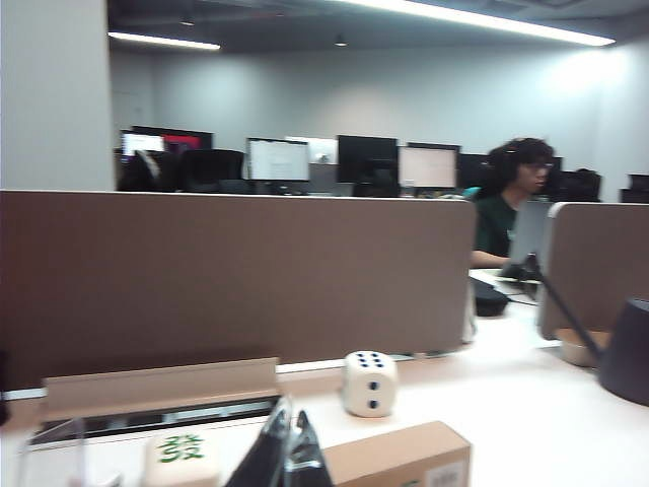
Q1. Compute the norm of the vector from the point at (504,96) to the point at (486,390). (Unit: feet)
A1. 17.0 ft

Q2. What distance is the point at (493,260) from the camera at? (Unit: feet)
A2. 6.4 ft

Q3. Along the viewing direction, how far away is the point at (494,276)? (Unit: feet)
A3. 5.7 ft

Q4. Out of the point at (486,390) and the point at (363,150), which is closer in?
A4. the point at (486,390)

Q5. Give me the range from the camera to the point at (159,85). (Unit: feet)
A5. 19.3 ft

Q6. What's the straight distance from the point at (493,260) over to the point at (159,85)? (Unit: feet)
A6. 17.4 ft

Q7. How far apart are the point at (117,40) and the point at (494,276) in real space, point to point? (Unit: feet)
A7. 18.8 ft

